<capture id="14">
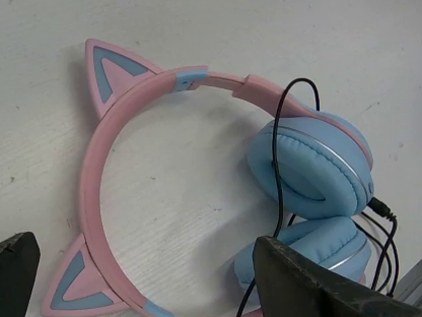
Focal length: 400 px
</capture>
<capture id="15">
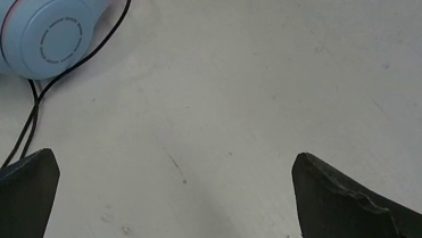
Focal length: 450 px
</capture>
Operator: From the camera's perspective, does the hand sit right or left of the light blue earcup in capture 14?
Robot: left
